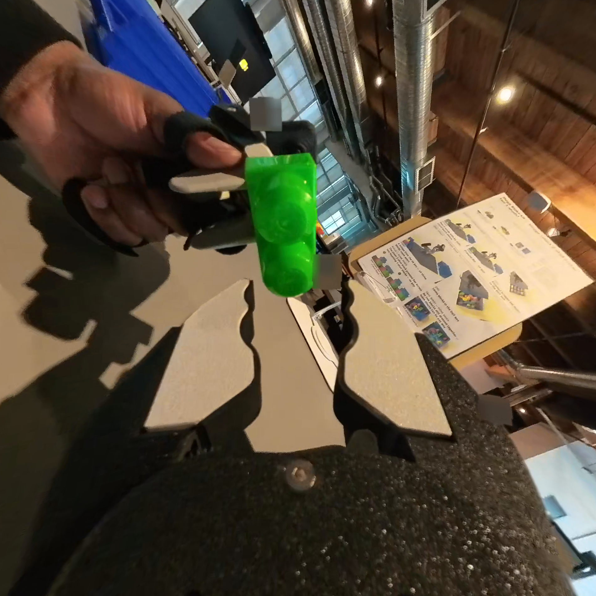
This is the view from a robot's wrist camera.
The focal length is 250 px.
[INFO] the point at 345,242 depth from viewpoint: 4415 mm.
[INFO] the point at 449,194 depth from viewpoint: 4856 mm.
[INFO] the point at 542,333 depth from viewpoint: 4327 mm.
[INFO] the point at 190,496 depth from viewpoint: 45 mm.
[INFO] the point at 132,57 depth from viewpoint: 395 mm.
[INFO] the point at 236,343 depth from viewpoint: 84 mm.
